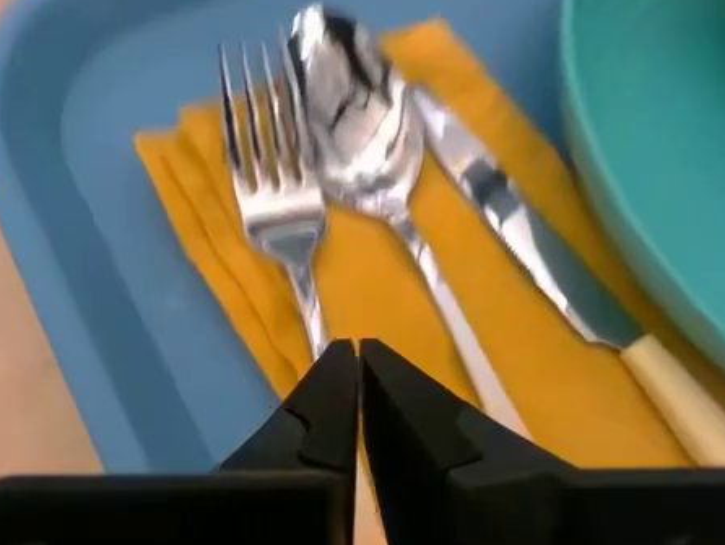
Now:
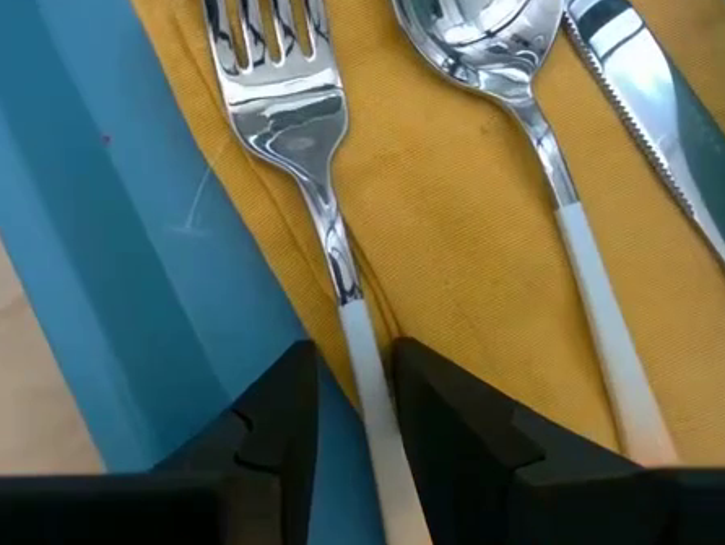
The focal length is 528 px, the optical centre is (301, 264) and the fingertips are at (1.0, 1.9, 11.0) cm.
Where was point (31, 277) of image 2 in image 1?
[59, 337]
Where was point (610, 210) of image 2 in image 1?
[470, 287]
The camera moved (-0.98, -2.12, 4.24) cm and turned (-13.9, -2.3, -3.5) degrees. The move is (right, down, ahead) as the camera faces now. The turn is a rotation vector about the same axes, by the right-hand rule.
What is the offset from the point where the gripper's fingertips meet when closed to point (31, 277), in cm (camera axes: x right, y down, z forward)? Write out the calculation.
Same point in image 1: (59, 337)
Lens distortion: small
Without the rotation = (59, 337) rotated by (13.9, 2.3, 3.5) degrees = (84, 194)
Shift in y = 194 − 277 = -83 px
Pixels from centre = 194 − 264 = -70 px
Depth = (focal length × move down − pixels from centre × move ahead) / shift = (528 × (-2.12) − (-70) × 4.24) / (-83) = (-1119.36 − (-296.8)) / (-83) = -822.56 / (-83) = 9.9 cm
Right of the camera = (x − centre x) × depth / focal length = (31 − 301) × 9.9 / 528 = -5.1 cm
Down from the camera = (y − centre y) × depth / focal length = (277 − 264) × 9.9 / 528 = 0.2 cm
Offset = (right, down, depth) − fingertips = (-5.1, 0.2, 9.9) − (1.0, 1.9, 11.0) = (-6.1, -1.7, -1.1) cm
Is that point where the fingertips would close? no
